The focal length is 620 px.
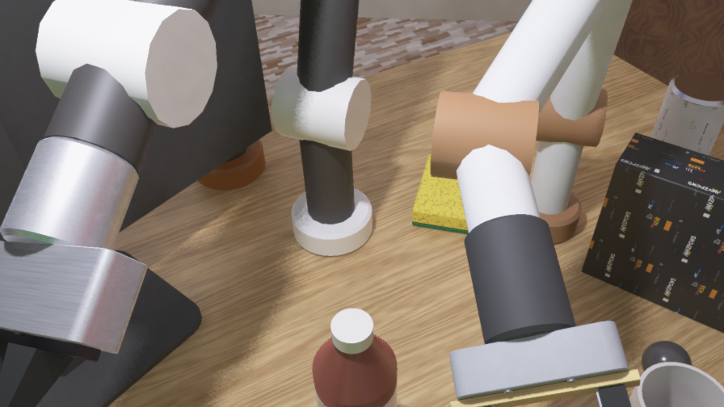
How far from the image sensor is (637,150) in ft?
1.944

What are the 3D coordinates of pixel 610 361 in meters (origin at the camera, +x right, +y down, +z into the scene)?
(0.130, 0.083, 0.322)

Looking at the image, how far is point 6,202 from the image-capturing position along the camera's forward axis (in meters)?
0.473

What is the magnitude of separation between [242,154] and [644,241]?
48.7cm

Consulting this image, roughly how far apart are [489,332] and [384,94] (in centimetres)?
65.9

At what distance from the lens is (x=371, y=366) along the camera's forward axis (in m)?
0.444

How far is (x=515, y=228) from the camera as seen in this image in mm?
362

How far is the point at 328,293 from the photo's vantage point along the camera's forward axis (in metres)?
0.674

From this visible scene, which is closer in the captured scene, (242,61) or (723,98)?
(242,61)

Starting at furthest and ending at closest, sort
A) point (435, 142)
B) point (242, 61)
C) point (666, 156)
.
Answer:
point (242, 61) → point (666, 156) → point (435, 142)

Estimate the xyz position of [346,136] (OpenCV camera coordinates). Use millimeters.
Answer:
(-15, -65, 599)

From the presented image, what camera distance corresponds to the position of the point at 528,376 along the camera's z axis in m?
0.334

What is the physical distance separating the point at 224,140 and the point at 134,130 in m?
0.315

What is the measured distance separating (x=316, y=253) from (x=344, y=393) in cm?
28.2

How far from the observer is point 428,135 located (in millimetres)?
882

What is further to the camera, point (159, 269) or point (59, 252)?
point (159, 269)

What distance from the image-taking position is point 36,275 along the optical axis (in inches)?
12.49
